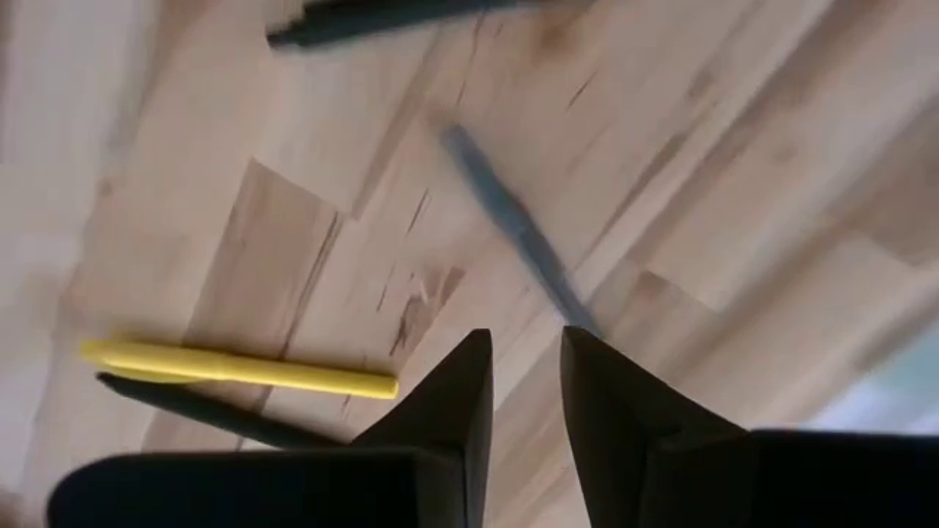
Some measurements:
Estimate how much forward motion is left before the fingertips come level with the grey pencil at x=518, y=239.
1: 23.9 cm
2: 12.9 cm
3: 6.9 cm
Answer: 3: 6.9 cm
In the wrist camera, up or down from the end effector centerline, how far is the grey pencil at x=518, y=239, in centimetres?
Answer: 0.4 cm up.
